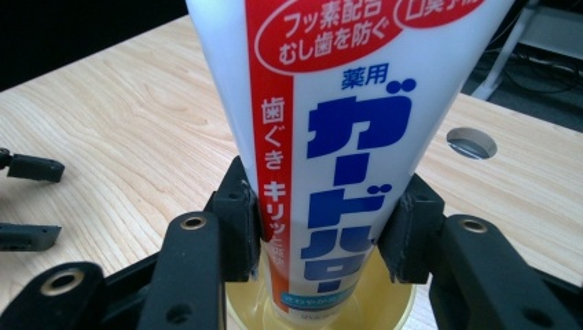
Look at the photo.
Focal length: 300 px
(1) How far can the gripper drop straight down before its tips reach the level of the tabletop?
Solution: 14.0 cm
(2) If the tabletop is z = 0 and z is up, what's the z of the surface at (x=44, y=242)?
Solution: 1.6 cm
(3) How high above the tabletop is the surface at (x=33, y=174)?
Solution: 2.1 cm
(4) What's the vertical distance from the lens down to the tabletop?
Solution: 22.8 cm
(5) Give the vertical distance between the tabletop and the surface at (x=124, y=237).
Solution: 0.0 cm
